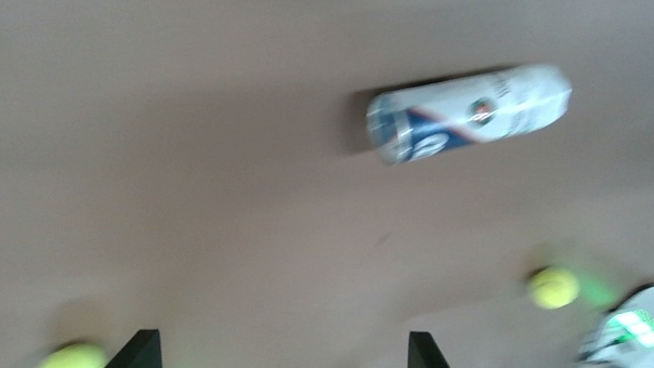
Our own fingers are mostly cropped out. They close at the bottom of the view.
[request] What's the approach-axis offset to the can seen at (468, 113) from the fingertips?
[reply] That'd be 0.279 m.
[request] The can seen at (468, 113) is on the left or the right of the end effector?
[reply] Looks like right.
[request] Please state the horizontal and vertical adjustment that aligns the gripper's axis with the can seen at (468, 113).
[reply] Shift 0.172 m to the right and 0.124 m up.
